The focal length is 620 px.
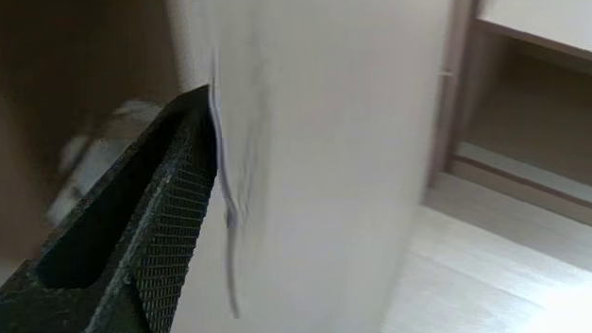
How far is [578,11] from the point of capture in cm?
111.3

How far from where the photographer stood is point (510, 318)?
1123 mm

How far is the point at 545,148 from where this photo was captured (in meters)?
1.338

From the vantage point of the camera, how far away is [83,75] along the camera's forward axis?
0.171 meters

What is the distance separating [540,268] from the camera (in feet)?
3.912

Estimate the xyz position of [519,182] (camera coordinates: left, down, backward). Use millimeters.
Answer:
(-473, 35, -1278)

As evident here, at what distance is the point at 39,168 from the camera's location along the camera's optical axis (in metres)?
0.165

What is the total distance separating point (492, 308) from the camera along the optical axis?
113.8 centimetres

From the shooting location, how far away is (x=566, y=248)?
122.3cm

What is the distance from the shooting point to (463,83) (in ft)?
3.823

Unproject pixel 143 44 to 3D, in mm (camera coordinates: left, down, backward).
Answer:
(44, -36, -190)

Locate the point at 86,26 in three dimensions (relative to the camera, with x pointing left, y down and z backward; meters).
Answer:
(0.052, -0.036, -0.166)
